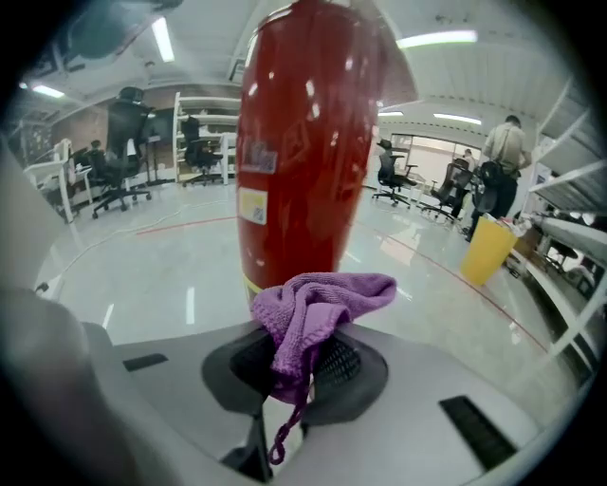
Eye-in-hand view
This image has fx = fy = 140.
How far away does the spot at pixel (192, 130) sit from the point where this was shot? Answer in inches.
63.1 inches or so.

What distance separates the spot at pixel (214, 137) from the camera? Answer in inches.
It's 94.4 inches away.

how far is it the spot at pixel (179, 222) to the spot at pixel (174, 258)
Answer in inches.
About 14.3 inches apart.

Is the camera closer to the spot at pixel (179, 222) than to the spot at pixel (180, 249)?
nope

Quick check: how far is the spot at pixel (194, 262) from the spot at pixel (227, 278)? Answer in inches.
Roughly 5.4 inches in a straight line.

Give the depth of the spot at pixel (174, 258) relative to the camera. Answer in inches.
14.3 inches, roughly.

Checking: how far is the spot at pixel (227, 278) from my camera right now? Answer in inches.
Roughly 13.1 inches.

The spot at pixel (194, 262) — depth? Answer in inches.
Estimated at 14.4 inches.

